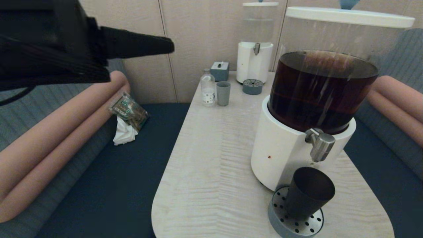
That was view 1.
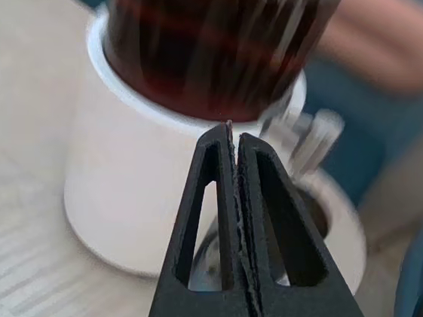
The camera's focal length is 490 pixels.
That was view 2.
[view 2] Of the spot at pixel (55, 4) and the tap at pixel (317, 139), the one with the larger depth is the spot at pixel (55, 4).
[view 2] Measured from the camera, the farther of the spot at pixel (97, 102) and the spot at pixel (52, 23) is the spot at pixel (52, 23).
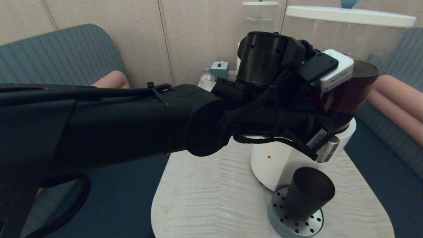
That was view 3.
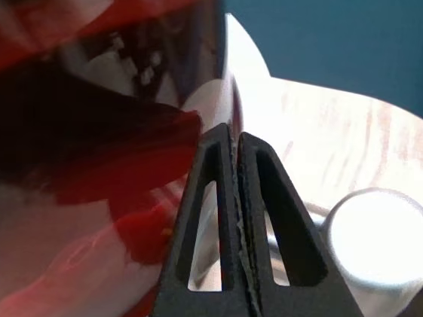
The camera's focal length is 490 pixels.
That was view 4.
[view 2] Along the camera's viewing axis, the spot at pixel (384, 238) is 1.628 m out.
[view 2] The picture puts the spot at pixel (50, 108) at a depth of 0.698 m.
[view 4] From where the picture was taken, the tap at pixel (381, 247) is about 0.107 m away.
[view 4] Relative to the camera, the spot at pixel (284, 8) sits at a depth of 1.018 m.
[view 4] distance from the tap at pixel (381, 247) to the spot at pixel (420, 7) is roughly 1.021 m
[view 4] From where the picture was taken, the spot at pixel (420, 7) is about 1.000 m away.
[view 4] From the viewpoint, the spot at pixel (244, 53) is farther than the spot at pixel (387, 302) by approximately 0.099 m.
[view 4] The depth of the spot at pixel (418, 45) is 0.944 m.
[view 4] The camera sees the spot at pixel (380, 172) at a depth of 0.422 m.
